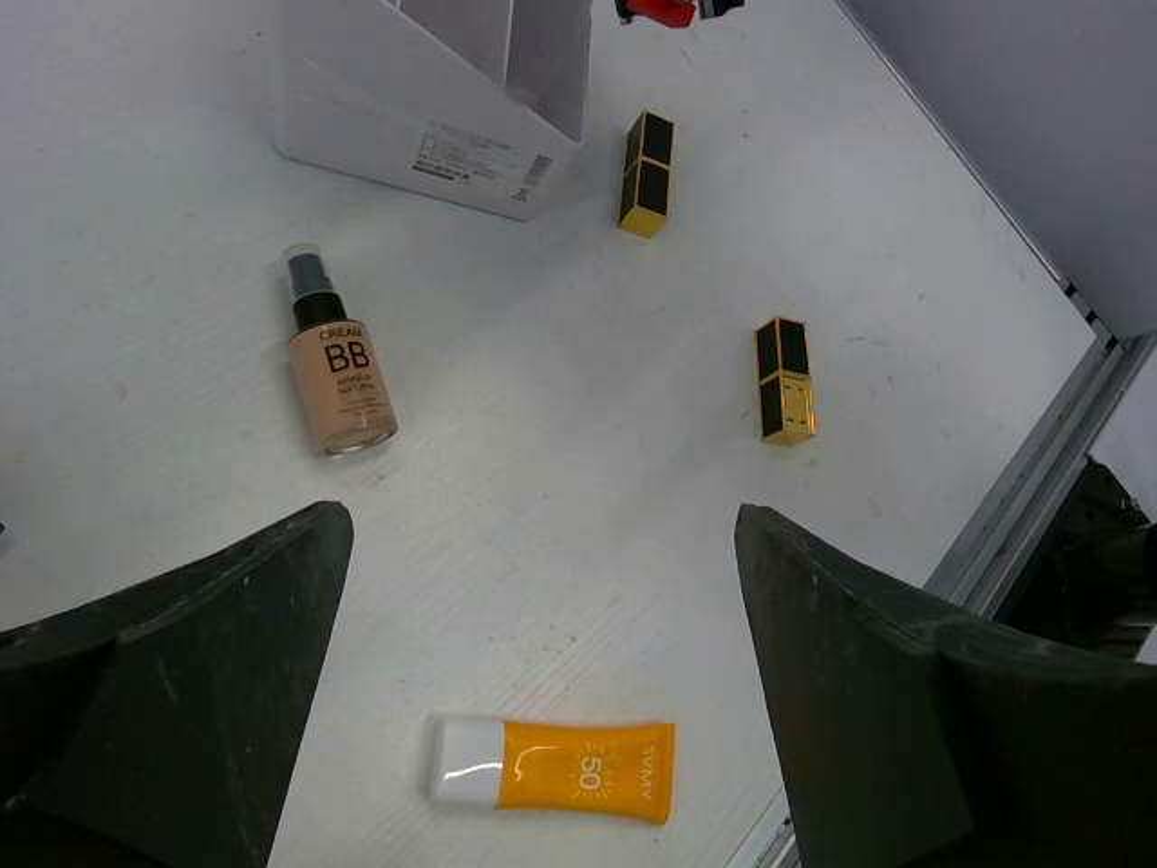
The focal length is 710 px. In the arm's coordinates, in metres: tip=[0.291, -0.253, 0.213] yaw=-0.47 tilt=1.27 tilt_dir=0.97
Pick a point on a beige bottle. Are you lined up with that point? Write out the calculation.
Beige bottle: at (331, 351)
Going straight down, the gripper lands at: (389, 618)
Offset right in the image: about -0.041 m
Offset up in the image: about 0.107 m
Image right, in the arm's axes = (cos(yaw), sin(yaw)) = (cos(-0.47), sin(-0.47)) = (0.892, -0.453)
Image up, in the arm's axes = (-sin(yaw), cos(yaw)) = (0.453, 0.892)
Move = offset right * image right + offset up * image up = -0.041 * (0.892, -0.453) + 0.107 * (0.453, 0.892) = (0.012, 0.114) m
New position = tip + move = (0.291, -0.253) + (0.012, 0.114) = (0.303, -0.139) m
Distance to move = sqrt(0.012^2 + 0.114^2) = 0.115 m
Lined up (within 0.02 m)? 0.115 >= 0.02, so no
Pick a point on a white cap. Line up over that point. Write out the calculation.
White cap: at (467, 742)
Going straight down, the gripper lands at: (389, 618)
Offset right in the image: about 0.034 m
Offset up in the image: about -0.051 m
Image right, in the arm's axes = (cos(yaw), sin(yaw)) = (cos(-0.47), sin(-0.47)) = (0.892, -0.453)
Image up, in the arm's axes = (-sin(yaw), cos(yaw)) = (0.453, 0.892)
Move = offset right * image right + offset up * image up = 0.034 * (0.892, -0.453) + (-0.051) * (0.453, 0.892) = (0.007, -0.061) m
New position = tip + move = (0.291, -0.253) + (0.007, -0.061) = (0.298, -0.314) m
Distance to move = sqrt(0.007^2 + (-0.061)^2) = 0.061 m
Lined up before moving (within 0.02 m)? 0.061 >= 0.02, so no
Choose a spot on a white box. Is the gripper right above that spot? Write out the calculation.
White box: at (452, 100)
Going straight down, the gripper lands at: (389, 618)
Offset right in the image: about -0.006 m (as if seen from straight overhead; perspective puts the point's pixel right of the landing spot)
Offset up in the image: about 0.215 m
Image right, in the arm's axes = (cos(yaw), sin(yaw)) = (cos(-0.47), sin(-0.47)) = (0.892, -0.453)
Image up, in the arm's axes = (-sin(yaw), cos(yaw)) = (0.453, 0.892)
Move = offset right * image right + offset up * image up = -0.006 * (0.892, -0.453) + 0.215 * (0.453, 0.892) = (0.092, 0.194) m
New position = tip + move = (0.291, -0.253) + (0.092, 0.194) = (0.383, -0.059) m
Distance to move = sqrt(0.092^2 + 0.194^2) = 0.215 m
Lined up (within 0.02 m)? 0.215 >= 0.02, so no
